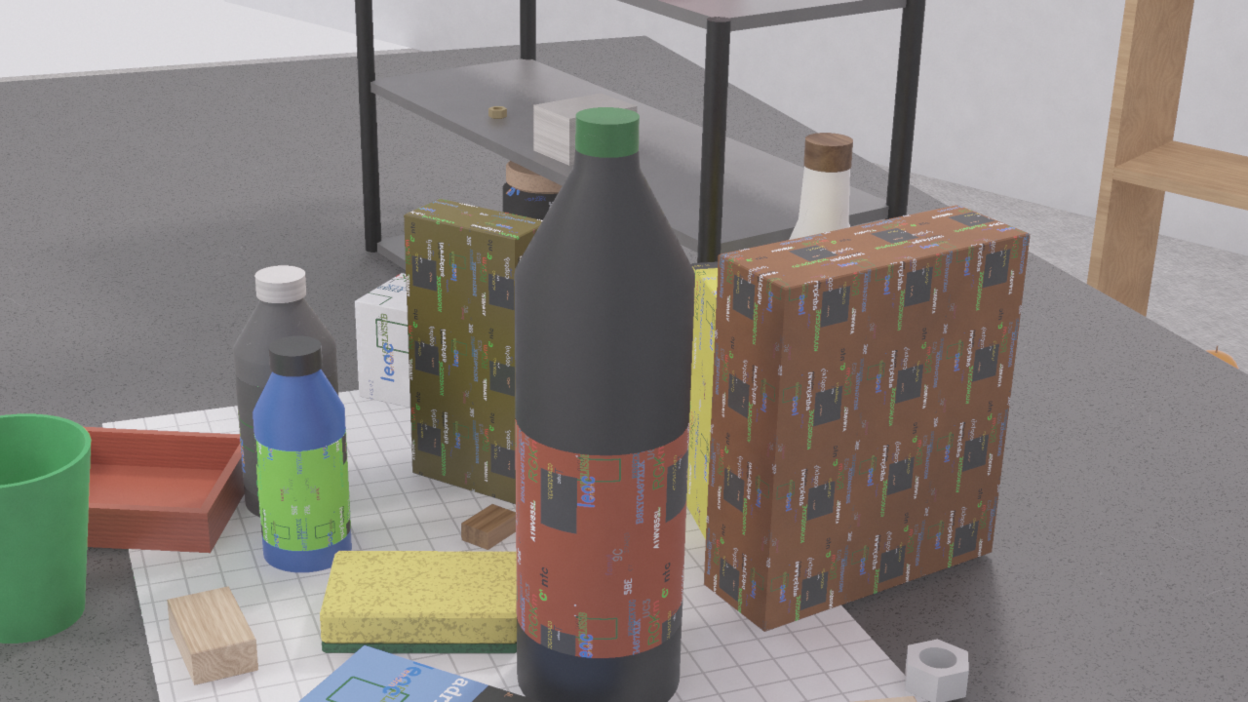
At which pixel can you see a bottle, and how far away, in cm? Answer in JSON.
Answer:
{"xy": [301, 460], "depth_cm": 98.1}

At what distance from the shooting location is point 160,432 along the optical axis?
3.666ft

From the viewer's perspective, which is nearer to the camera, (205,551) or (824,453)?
(824,453)

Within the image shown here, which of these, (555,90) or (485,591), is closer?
(485,591)

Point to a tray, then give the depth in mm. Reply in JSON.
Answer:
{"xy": [164, 484], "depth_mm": 1103}

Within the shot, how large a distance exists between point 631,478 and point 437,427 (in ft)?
1.00

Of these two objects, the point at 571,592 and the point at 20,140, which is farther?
the point at 20,140

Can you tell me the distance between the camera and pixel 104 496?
108.6 centimetres

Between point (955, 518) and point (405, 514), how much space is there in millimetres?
343

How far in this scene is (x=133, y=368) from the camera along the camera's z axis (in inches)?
50.57

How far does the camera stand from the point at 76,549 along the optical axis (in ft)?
3.09

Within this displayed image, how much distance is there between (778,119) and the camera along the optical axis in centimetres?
196.2

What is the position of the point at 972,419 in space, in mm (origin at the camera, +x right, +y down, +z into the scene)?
(204, 40, 994)

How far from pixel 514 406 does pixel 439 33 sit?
4512 millimetres

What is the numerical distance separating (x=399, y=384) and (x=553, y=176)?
18.8cm

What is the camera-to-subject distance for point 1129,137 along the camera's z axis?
7.479 ft

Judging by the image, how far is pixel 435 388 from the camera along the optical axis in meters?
1.09

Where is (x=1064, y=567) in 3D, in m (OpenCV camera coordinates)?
(0.269, 0.133, 1.039)

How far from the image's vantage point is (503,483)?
3.579 ft
